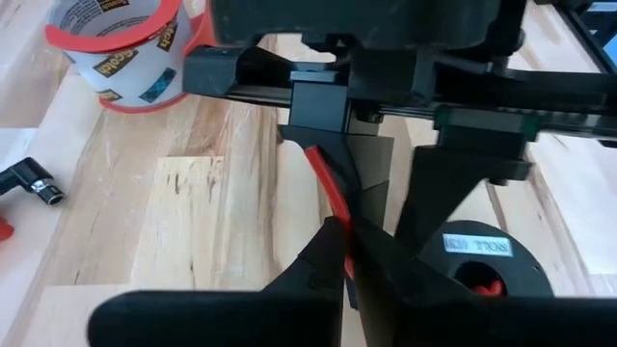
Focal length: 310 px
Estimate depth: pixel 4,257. Somewhere near 17 centimetres.
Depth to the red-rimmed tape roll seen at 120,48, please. Approximately 18 centimetres.
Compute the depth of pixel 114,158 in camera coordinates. About 21 centimetres from the camera.
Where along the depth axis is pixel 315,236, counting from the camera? That's 8 centimetres.
